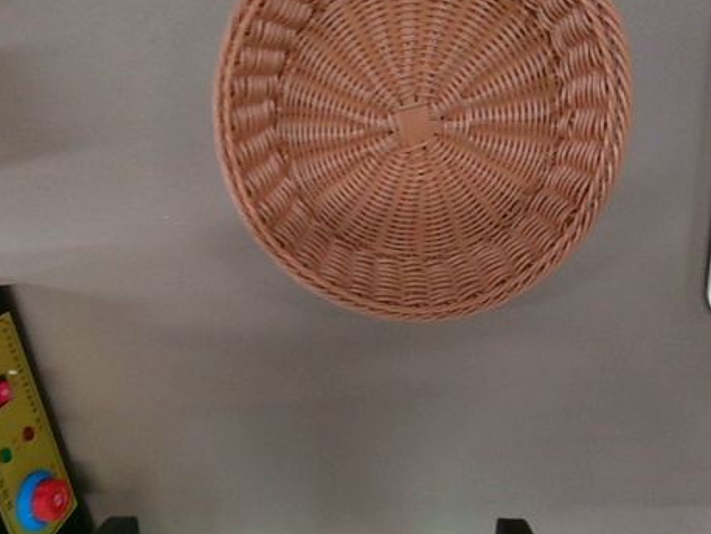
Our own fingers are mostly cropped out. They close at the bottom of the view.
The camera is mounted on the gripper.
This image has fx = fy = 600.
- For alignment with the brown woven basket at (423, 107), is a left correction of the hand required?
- No
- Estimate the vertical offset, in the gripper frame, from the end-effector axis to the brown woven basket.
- 173 mm up
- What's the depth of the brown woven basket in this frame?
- About 458 mm
